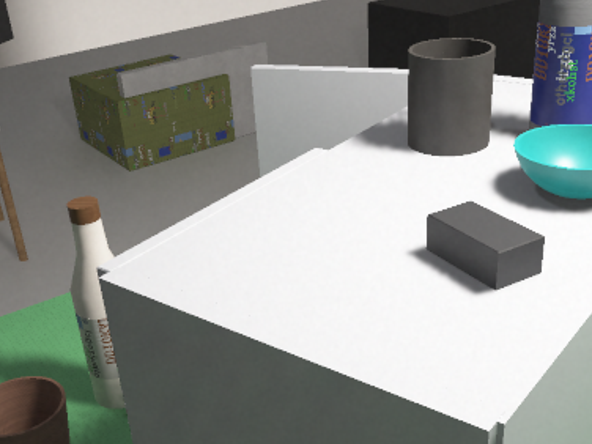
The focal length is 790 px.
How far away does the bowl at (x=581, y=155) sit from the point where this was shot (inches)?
Looks like 24.4 in.

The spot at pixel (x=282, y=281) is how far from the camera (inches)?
19.5 in, roughly.

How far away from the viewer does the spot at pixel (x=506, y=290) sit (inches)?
18.5 in or so.

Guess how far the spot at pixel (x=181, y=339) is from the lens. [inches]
Estimated at 19.0 in.

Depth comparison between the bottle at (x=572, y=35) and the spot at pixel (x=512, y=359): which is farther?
I'd go with the bottle at (x=572, y=35).

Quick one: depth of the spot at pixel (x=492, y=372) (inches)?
The spot at pixel (x=492, y=372) sits about 15.7 in away.

